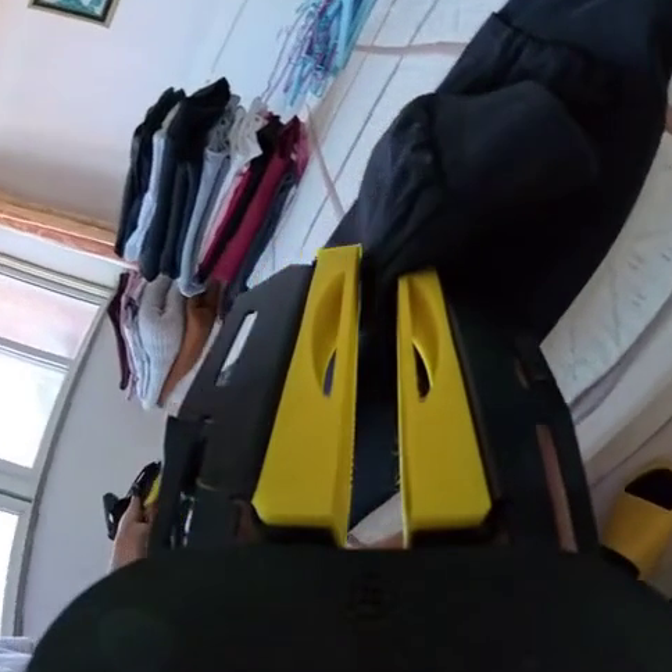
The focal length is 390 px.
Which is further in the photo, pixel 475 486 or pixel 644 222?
pixel 644 222

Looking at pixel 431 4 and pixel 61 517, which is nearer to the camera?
pixel 431 4

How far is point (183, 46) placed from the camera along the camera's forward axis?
5.674ft

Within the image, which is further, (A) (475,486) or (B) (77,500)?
(B) (77,500)

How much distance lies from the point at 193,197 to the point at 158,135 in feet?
0.394

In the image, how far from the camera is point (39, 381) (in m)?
1.687

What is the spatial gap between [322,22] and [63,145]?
82.49 inches

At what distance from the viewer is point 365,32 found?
1.874 ft

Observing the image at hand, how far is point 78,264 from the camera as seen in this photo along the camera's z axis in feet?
7.086

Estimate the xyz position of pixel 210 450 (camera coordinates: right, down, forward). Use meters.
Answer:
(-0.024, 0.022, 0.073)

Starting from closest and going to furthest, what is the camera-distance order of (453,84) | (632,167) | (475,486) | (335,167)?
(475,486) < (632,167) < (453,84) < (335,167)

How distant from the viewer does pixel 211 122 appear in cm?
60.1

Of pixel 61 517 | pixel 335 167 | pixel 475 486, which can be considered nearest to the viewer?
pixel 475 486

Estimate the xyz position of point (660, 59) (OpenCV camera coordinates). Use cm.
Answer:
(13.2, -11.3, 9.8)

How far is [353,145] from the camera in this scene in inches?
16.83

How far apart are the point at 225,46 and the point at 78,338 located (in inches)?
71.97

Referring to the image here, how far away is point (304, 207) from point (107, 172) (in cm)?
225.9

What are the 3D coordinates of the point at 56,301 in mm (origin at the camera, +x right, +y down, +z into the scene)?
(-1797, -182, 2160)

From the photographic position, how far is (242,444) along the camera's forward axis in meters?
0.073

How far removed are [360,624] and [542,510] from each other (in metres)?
0.037

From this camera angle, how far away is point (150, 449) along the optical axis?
1518 millimetres

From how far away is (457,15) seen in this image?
0.264 m

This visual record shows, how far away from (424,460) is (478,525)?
0.015 metres
